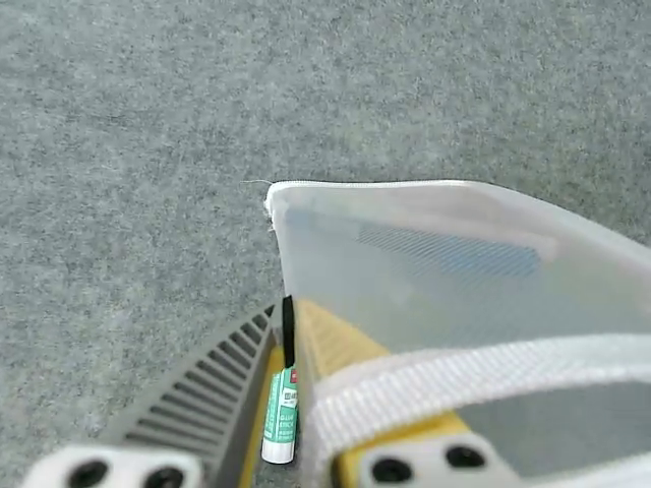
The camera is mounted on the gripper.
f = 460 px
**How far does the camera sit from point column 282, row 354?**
3.7 in

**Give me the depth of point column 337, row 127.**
12.3 in

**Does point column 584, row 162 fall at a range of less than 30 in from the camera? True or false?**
True

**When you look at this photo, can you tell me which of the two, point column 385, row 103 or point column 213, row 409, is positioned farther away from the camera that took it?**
Point column 385, row 103

